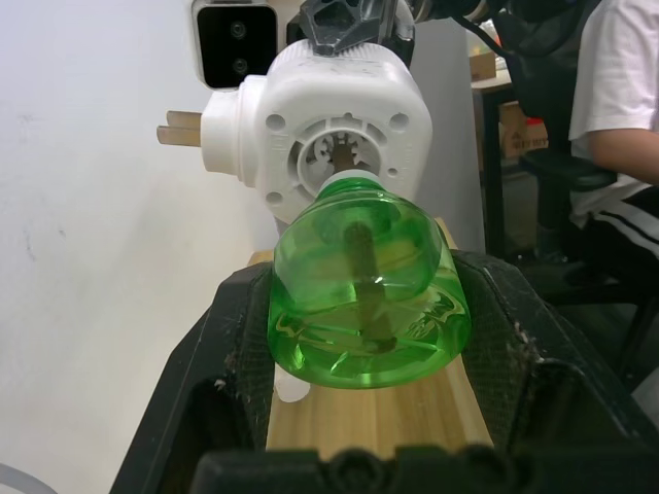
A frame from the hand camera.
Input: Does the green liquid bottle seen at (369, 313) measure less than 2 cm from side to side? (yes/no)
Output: no
